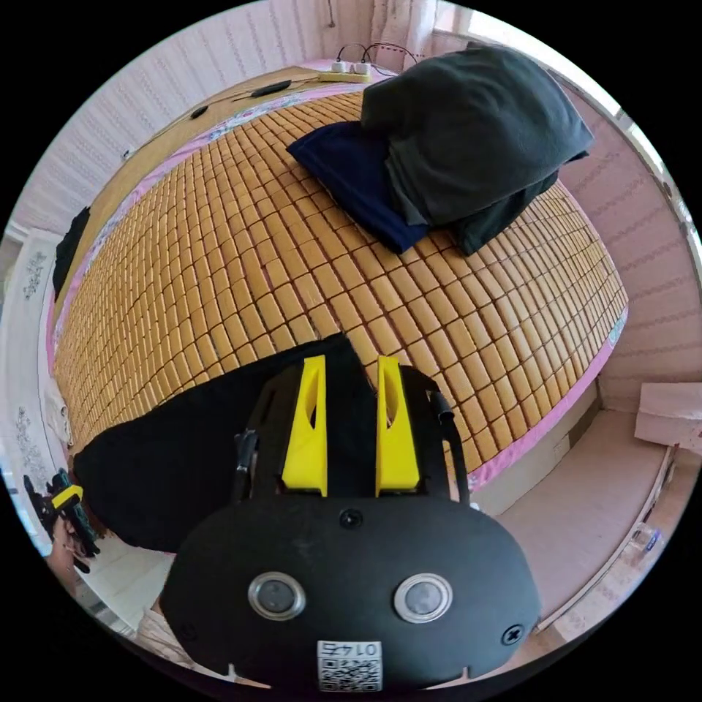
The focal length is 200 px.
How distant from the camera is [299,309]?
22.1 cm

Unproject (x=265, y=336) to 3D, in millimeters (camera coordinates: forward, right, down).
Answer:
(221, -99, -25)

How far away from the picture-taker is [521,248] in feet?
0.698

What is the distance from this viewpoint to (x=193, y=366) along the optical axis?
0.733 ft

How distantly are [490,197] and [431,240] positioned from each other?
91mm

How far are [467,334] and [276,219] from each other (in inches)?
11.36

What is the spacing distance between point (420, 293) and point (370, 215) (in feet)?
0.349

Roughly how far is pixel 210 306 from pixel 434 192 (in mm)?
306

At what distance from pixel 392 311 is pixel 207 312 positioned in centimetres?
23.6

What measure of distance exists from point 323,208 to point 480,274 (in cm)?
22.1

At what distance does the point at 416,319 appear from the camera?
214 mm

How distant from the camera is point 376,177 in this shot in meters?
0.189

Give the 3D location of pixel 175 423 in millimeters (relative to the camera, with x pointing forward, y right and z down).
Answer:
(207, -237, 88)

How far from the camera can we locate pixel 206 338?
0.224 meters

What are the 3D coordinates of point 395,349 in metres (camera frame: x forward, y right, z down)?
(0.213, 0.047, -0.010)

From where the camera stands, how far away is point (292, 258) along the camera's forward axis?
22.6 centimetres

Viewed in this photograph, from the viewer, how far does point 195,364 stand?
8.80 inches

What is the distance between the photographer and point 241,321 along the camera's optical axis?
0.735 feet
